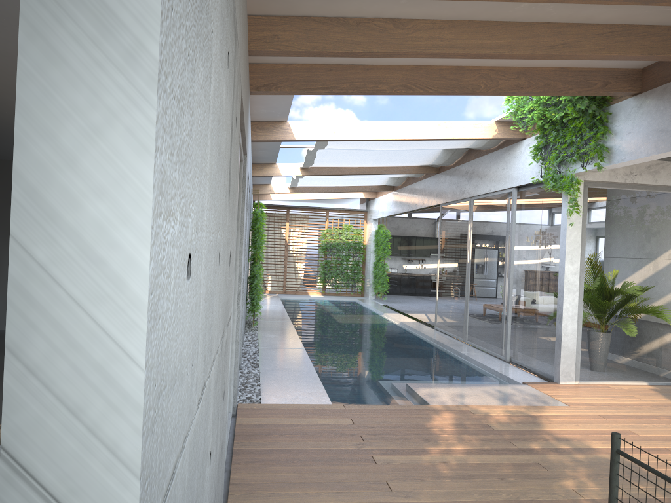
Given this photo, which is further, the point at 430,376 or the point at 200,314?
the point at 430,376

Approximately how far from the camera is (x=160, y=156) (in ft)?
2.11

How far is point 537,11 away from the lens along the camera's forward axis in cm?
454

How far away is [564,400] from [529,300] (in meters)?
2.23

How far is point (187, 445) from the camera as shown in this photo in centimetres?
107

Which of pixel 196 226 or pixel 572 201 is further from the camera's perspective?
pixel 572 201

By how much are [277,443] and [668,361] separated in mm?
5789

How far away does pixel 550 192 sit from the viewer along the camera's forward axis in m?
8.16

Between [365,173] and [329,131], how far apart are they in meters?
4.43

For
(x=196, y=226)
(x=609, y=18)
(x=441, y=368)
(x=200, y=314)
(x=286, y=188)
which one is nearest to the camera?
(x=196, y=226)

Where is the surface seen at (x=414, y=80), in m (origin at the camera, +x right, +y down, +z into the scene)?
(0.79, -1.71, 5.83)

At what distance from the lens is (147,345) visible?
610mm

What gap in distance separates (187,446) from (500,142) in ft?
30.8

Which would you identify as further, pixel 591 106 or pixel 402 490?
pixel 591 106

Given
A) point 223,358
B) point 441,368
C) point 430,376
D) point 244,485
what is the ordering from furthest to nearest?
point 441,368, point 430,376, point 244,485, point 223,358

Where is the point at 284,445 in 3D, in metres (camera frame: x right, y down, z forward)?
(-0.41, 1.57, 4.70)

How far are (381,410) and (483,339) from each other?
15.2 ft

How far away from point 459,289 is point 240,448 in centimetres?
747

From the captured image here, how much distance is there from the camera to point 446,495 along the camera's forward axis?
387cm

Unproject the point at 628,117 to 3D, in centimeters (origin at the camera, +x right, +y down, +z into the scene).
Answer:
(319, -146, 633)

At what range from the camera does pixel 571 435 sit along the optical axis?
17.5ft

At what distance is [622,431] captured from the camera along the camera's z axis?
5504 millimetres

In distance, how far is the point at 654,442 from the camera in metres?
5.22
